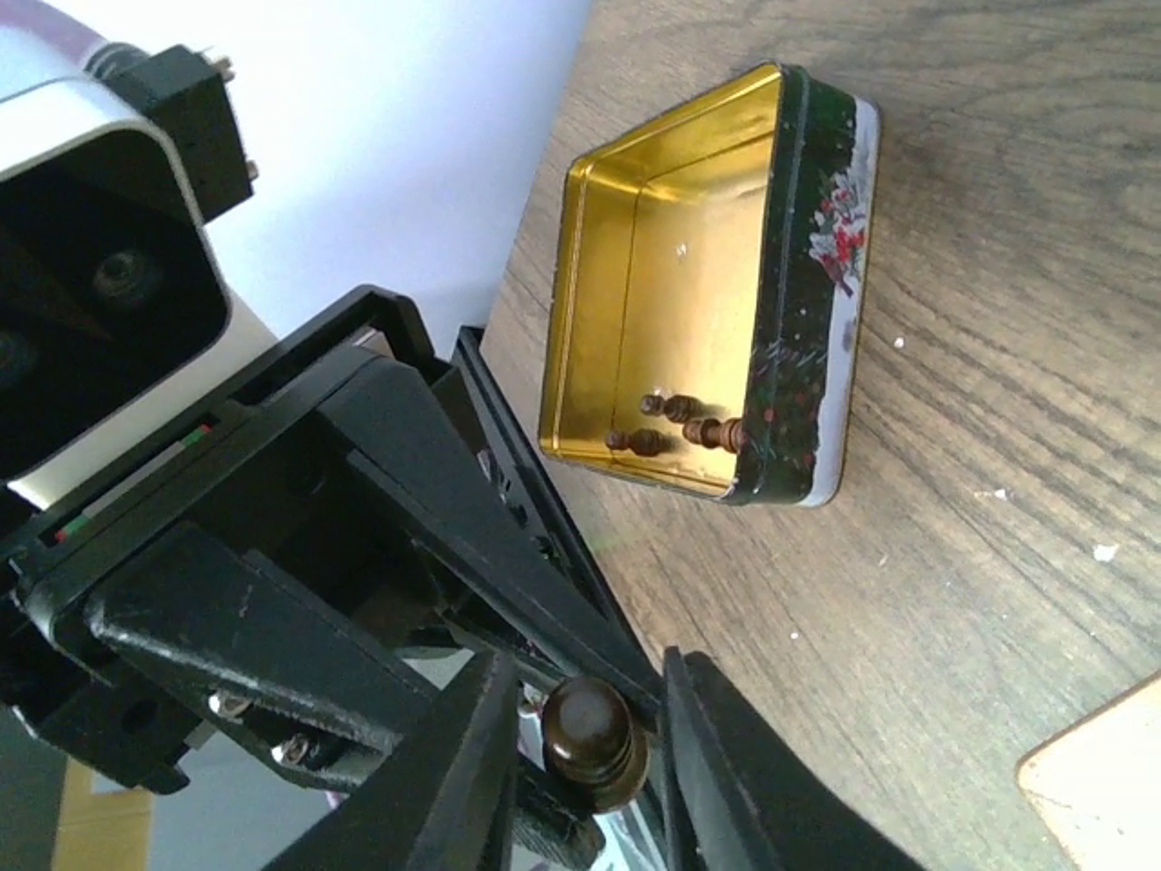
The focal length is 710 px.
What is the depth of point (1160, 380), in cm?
19.6
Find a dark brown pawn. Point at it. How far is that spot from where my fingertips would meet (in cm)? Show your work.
Where the fingertips would meet: at (588, 691), depth ~ 9.5 cm
Dark brown pawn: at (594, 743), depth ~ 9.1 cm
Forward = object depth - fingertip depth = 9.1 - 9.5 = -0.4 cm
Right of the fingertips ~ 0.1 cm
Down from the fingertips ~ 0.5 cm
Distance = sqrt(forward**2 + right**2 + down**2) = sqrt((-0.4)**2 + 0.1**2 + 0.5**2) = 0.6 cm
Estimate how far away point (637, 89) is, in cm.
44.7
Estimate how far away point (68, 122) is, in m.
0.081
